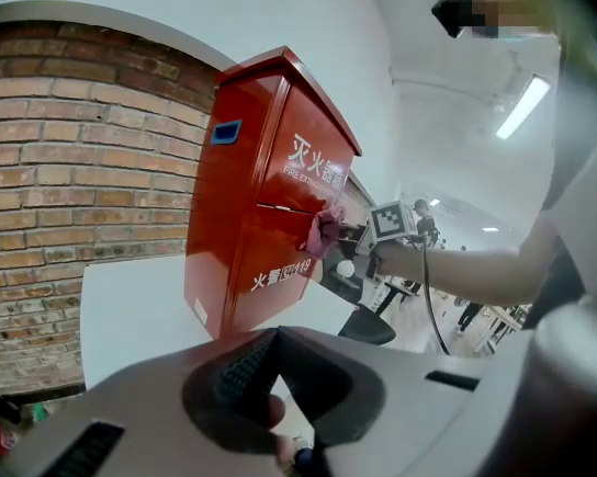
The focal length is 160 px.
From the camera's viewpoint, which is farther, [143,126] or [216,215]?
[143,126]

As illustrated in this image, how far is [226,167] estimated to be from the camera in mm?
230

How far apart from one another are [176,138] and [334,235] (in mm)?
558

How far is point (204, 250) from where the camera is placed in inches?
10.79

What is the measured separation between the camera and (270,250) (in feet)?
0.96

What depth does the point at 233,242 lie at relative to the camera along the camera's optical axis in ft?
0.75

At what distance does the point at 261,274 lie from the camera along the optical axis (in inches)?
11.83

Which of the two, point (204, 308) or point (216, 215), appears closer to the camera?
point (216, 215)

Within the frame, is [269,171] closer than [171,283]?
Yes

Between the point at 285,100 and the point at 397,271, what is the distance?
34.5 cm

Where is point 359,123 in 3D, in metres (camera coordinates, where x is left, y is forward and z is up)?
(-0.474, 1.098, 0.860)

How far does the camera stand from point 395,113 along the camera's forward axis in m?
1.76

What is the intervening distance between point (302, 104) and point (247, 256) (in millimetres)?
252

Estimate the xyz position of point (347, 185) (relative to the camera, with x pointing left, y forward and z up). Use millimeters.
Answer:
(-511, 1683, 546)

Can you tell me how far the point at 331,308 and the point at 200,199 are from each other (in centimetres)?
55.4

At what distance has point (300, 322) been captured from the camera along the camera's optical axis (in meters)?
0.46

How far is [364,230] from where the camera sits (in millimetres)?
314

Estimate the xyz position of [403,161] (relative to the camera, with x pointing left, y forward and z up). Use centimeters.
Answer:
(-203.9, 285.1, 147.4)

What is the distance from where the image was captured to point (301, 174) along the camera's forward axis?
0.28 metres

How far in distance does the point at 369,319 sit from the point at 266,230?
1.21m

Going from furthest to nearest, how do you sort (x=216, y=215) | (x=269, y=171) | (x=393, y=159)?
(x=393, y=159) > (x=216, y=215) > (x=269, y=171)

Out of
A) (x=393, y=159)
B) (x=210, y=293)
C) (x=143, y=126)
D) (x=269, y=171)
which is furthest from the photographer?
(x=393, y=159)

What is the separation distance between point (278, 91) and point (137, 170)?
18.69 inches
